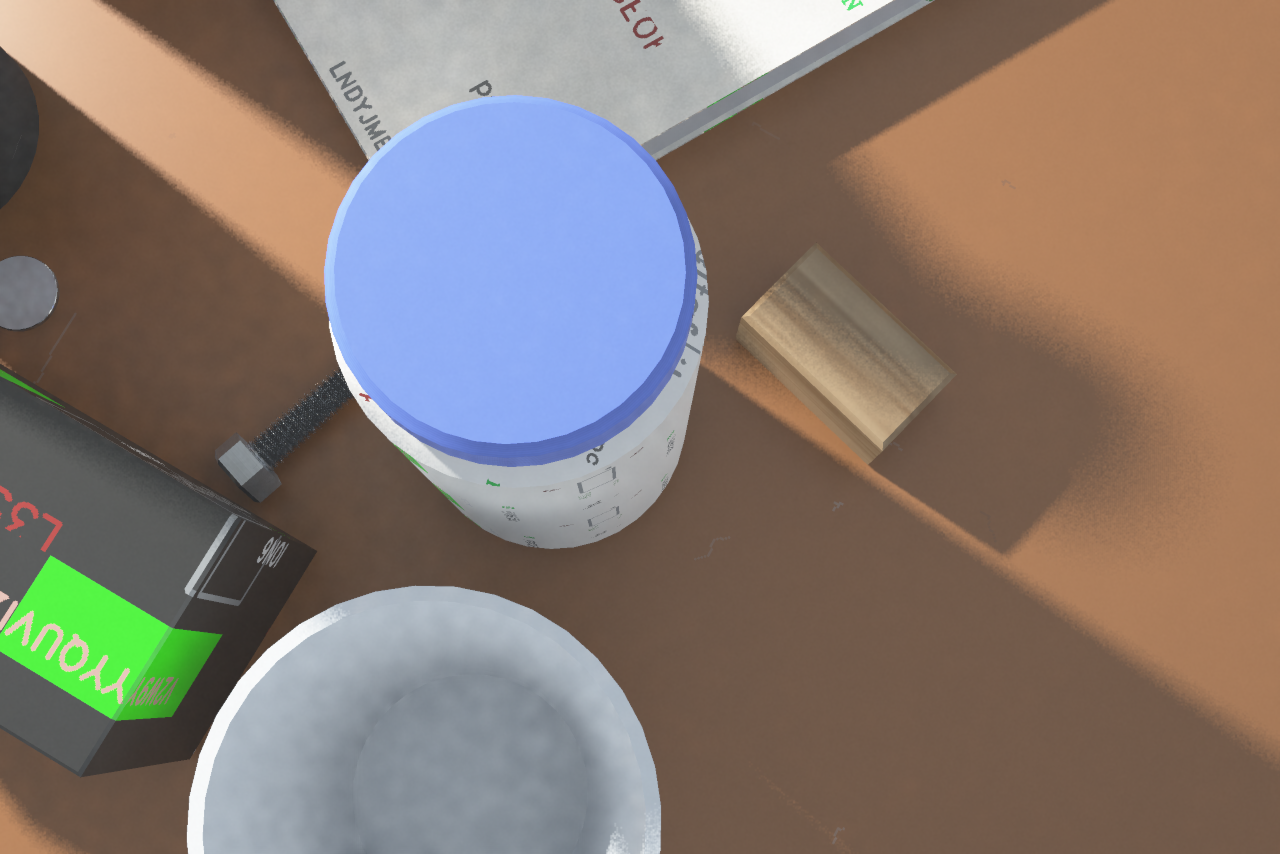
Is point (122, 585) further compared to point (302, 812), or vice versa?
point (302, 812)

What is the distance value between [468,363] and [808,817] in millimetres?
188

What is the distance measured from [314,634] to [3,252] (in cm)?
17.2

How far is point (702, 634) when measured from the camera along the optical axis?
40.6cm

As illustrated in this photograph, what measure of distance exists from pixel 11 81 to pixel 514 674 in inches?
7.85

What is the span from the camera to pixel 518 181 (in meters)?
0.267

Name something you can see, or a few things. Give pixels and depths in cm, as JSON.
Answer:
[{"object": "block", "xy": [842, 353], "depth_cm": 39.0}, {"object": "bolt", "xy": [281, 439], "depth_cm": 40.2}]

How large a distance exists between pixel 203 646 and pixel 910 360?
179 millimetres

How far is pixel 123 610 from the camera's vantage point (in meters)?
0.325

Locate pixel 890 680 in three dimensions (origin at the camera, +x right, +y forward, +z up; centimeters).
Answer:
(6.3, 40.4, -6.4)

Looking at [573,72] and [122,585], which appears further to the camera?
[573,72]

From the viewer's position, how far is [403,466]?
41.3cm

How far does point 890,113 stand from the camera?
0.428m

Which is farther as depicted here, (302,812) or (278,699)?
(302,812)

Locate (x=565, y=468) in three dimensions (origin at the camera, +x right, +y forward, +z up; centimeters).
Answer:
(-1.3, 27.7, -0.7)

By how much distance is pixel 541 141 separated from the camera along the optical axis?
26.8 centimetres

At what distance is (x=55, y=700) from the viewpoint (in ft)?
1.058

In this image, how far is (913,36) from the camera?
0.432 meters
